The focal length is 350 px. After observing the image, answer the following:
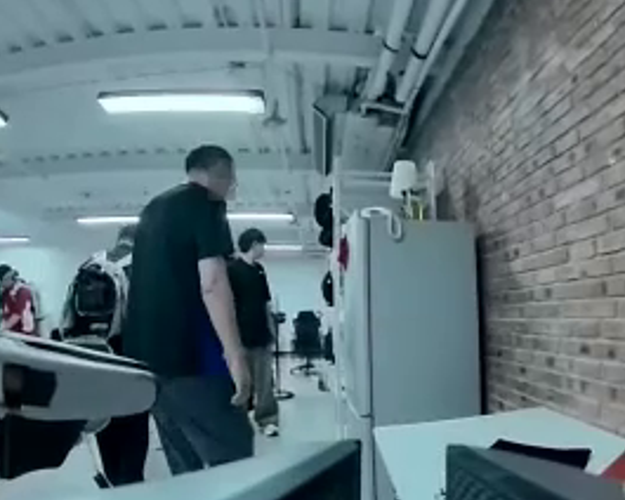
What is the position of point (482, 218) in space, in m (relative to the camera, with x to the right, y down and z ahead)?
(0.771, -0.156, 1.501)

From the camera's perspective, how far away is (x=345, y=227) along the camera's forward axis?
165.3cm

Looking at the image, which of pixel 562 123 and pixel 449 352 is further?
pixel 449 352

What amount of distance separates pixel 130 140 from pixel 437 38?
3270 mm

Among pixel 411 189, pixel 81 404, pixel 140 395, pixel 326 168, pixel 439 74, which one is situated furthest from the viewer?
pixel 326 168

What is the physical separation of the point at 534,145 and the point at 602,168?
367mm

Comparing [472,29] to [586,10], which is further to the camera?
[472,29]

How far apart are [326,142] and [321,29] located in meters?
1.027

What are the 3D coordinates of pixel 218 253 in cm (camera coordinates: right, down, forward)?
(-30.9, 1.0, 118.5)

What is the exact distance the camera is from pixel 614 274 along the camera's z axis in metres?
0.695

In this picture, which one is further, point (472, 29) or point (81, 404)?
point (472, 29)

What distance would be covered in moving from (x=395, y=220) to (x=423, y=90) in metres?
1.575

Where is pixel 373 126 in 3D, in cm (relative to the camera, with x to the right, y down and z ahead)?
(45.0, -97.1, 268.0)

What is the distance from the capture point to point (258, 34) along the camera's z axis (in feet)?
7.024

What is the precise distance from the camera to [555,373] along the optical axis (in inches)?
36.23

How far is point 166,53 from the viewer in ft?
7.015

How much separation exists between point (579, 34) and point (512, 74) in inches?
16.12

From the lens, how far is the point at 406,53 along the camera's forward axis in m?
1.901

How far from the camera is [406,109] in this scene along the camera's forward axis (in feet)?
7.518

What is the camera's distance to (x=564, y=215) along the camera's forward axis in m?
0.913

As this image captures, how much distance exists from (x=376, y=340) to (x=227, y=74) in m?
2.315

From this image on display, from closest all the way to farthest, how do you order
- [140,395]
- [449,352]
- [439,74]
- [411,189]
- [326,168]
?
[140,395] → [449,352] → [411,189] → [439,74] → [326,168]

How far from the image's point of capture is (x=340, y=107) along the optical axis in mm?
2661
